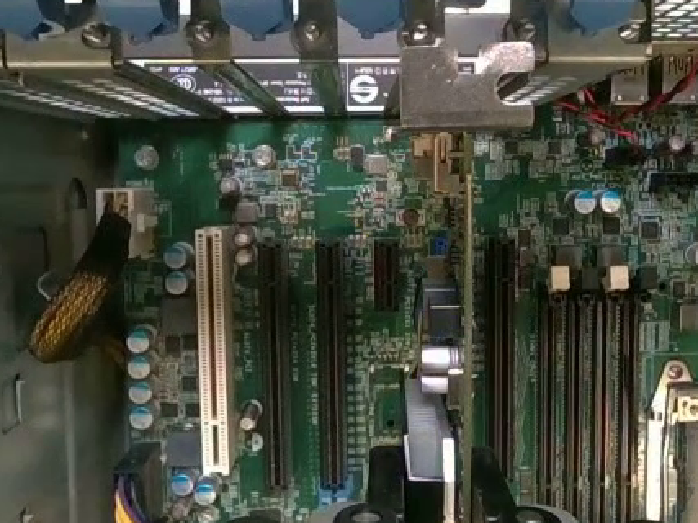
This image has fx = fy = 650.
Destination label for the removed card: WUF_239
Quick check: how far is the surface at (15, 26) from the spot seen at (447, 360), in cm?
=> 10.2
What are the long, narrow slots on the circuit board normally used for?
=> They are normally used for connecting expansion cards or memory modules to the computer.
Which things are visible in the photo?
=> Circuit board, expansion slots, upright card, capacitors, cables, metal case, gripper
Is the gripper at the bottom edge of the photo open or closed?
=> The gripper appears to be closed on the upright card between its dark fingers.
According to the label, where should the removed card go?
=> The removed card should go to the location labelled WUF_239.
